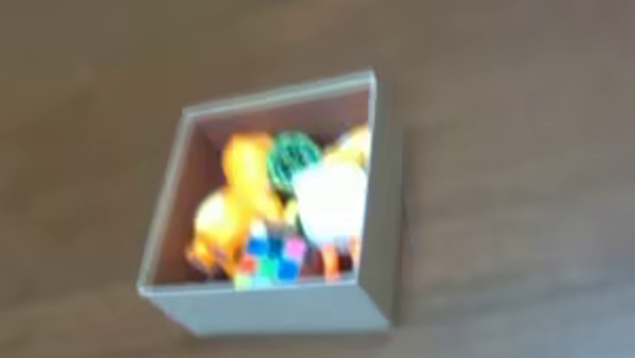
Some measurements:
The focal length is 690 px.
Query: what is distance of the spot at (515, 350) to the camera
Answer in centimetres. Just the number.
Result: 50.2
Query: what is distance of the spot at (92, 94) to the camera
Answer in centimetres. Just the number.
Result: 90.8
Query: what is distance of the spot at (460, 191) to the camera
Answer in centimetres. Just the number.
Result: 59.8
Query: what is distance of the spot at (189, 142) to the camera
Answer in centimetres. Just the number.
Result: 64.8
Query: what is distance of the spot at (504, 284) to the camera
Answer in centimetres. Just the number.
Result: 53.4
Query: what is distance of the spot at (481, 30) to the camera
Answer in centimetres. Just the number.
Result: 69.5
